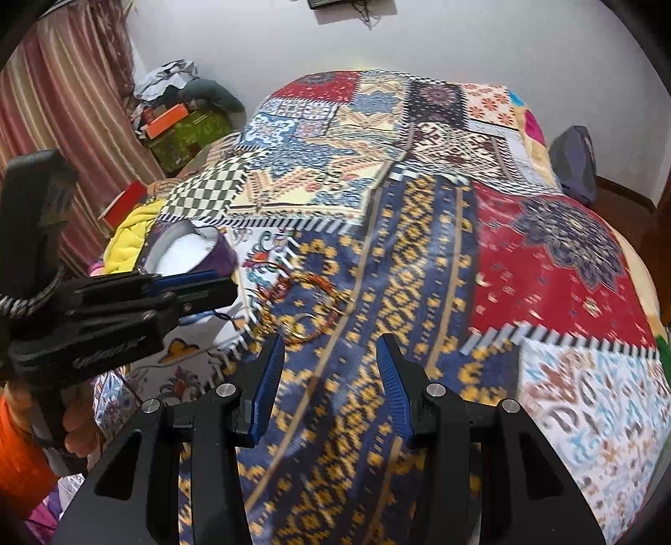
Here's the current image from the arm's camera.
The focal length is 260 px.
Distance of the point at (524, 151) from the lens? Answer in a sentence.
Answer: I'd estimate 0.369 m.
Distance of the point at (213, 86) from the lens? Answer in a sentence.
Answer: I'd estimate 1.159 m.
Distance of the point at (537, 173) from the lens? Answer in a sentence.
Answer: I'd estimate 0.314 m.
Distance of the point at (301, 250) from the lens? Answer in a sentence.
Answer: I'd estimate 0.218 m.
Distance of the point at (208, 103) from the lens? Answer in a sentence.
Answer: I'd estimate 1.239 m.
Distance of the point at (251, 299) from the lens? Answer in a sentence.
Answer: I'd estimate 0.204 m.
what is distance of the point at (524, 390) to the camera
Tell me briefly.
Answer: Estimated at 0.079 m.
